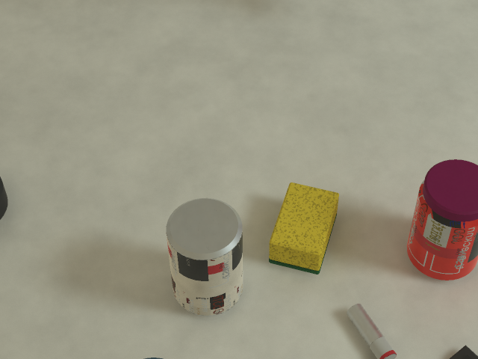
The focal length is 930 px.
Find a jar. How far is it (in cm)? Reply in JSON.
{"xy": [446, 221], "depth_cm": 91.2}
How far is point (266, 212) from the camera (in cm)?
104.7
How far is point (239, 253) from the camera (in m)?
0.909
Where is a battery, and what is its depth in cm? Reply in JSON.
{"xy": [370, 333], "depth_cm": 92.8}
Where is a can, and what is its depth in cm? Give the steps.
Location: (205, 256)
Edges: (169, 256), (242, 256)
Size in pixels = 242 - 169 = 73 px
True size ≈ 7.2 cm
Distance = focal length · true size / size in pixels = 930 · 7.2 / 73 = 91.7 cm
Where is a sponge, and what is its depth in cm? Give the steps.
Location: (303, 228)
Edges: (291, 268), (315, 188)
Size in pixels = √((315 - 291)² + (268 - 188)²) = 84 px
True size ≈ 9.2 cm
Distance = focal length · true size / size in pixels = 930 · 9.2 / 84 = 101.9 cm
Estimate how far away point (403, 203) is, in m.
1.054
